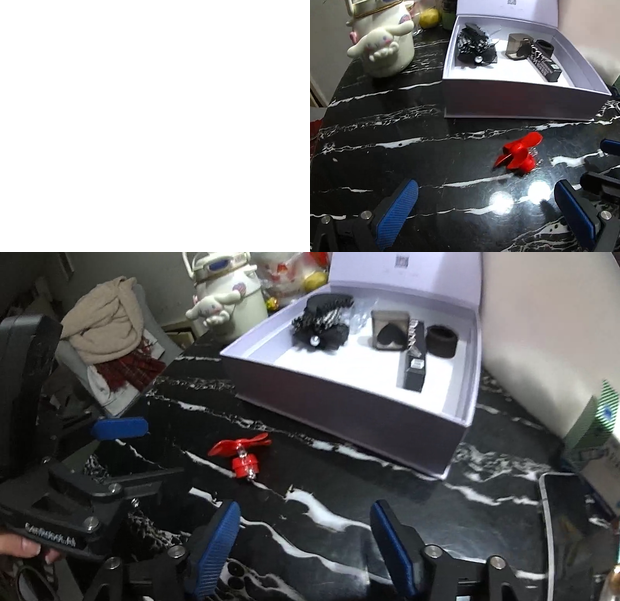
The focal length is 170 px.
The z-distance from the camera to the white character kettle at x=382, y=30 is 17.0 centimeters.
The camera is separated from the open lavender box at x=512, y=100 by 17.7 centimeters.
The picture puts the point at x=482, y=41 at a depth of 23.1 centimeters.
Between the point at x=584, y=78 and the point at x=541, y=154, the one that comes first in depth is the point at x=541, y=154.
From the black marble table at x=404, y=138 to the white character kettle at x=382, y=30 it is 14.3 centimeters.
The black marble table at x=404, y=138 sits 18.5 centimeters from the camera.
From the camera's viewpoint, the closer of the point at x=498, y=183 and the point at x=428, y=94 is the point at x=498, y=183.
The open lavender box at x=512, y=100 and the point at x=584, y=78 sit about 15.7 centimeters from each other.
